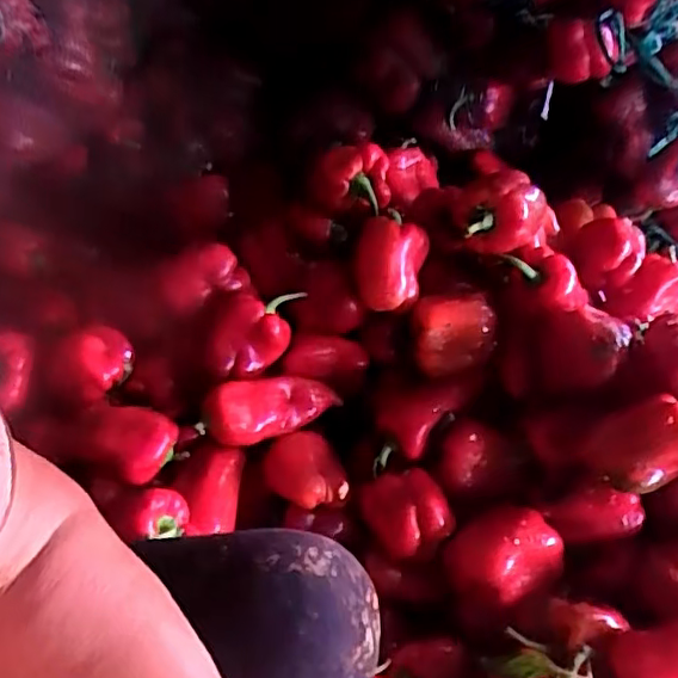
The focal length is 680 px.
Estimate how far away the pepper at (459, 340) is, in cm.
76.1
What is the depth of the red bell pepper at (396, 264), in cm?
78.8
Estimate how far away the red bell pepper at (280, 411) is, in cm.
77.0
